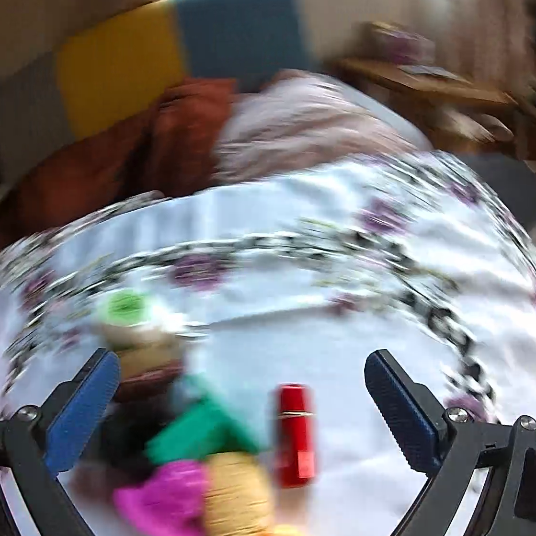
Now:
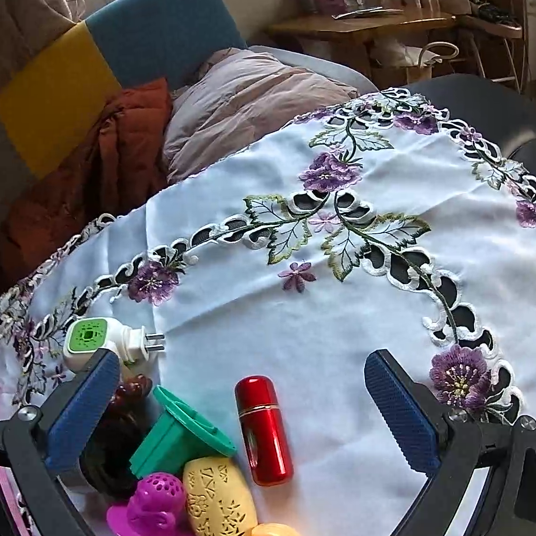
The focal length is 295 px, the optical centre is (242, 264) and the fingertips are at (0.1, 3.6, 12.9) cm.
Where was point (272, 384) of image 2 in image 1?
[311, 394]
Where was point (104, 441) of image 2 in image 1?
[129, 419]
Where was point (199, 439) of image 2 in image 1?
[227, 433]
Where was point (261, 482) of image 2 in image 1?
[284, 483]
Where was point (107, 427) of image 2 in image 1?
[132, 407]
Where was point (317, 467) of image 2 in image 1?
[335, 477]
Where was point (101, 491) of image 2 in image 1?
[115, 468]
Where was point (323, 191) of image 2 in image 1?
[374, 233]
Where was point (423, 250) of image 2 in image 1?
[452, 308]
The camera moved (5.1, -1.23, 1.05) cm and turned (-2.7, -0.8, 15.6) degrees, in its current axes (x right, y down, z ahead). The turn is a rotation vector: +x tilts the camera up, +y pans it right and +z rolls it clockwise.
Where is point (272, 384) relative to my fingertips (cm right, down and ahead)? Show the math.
Match in image 1: (311, 394)
Lens distortion: too large to triangulate
Estimated depth ≈ 17.7 cm
Right of the camera ≈ 1.9 cm
Down from the camera ≈ 7.7 cm
From the fingertips = (right, down, depth) − fingertips = (1.9, 7.7, 17.7) − (0.1, 3.6, 12.9) = (1.8, 4.1, 4.8) cm
Is that point where the fingertips would close? no
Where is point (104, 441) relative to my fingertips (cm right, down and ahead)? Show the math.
Match in image 1: (129, 419)
Lens distortion: too large to triangulate
Estimated depth ≈ 15.9 cm
Right of the camera ≈ -9.4 cm
Down from the camera ≈ 12.1 cm
From the fingertips = (right, down, depth) − fingertips = (-9.4, 12.1, 15.9) − (0.1, 3.6, 12.9) = (-9.5, 8.5, 3.0) cm
Is that point where the fingertips would close? no
